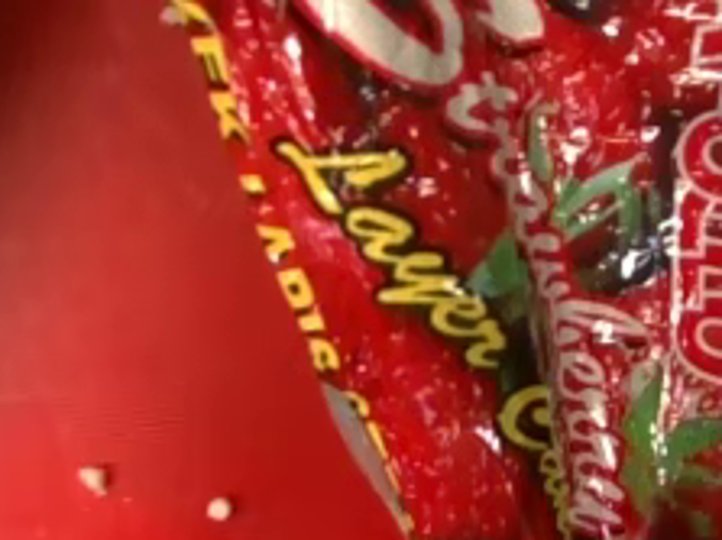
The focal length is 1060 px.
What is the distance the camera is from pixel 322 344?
0.082m

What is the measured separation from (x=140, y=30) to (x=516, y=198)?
0.032m

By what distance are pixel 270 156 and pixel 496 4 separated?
19mm

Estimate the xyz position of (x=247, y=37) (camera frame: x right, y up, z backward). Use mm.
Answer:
(-7, 16, -77)

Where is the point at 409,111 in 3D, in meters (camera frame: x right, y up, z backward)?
(0.004, 0.011, -0.075)

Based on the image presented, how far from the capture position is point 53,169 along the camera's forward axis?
0.089 m

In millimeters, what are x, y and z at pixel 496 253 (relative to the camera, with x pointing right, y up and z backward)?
(10, 1, -76)

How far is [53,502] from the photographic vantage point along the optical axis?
95 mm

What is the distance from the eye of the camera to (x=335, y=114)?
76 millimetres

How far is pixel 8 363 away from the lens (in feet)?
0.304

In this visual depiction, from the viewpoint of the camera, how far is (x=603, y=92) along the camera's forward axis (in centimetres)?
7.2

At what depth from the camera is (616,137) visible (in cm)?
7.2

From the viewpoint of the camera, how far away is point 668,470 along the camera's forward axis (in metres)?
0.076

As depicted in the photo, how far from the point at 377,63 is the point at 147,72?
2.1 cm

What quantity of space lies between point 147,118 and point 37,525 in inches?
1.46

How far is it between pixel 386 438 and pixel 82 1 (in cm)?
4.0

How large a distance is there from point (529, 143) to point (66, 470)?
0.049 metres

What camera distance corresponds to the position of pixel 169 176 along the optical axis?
0.087 m
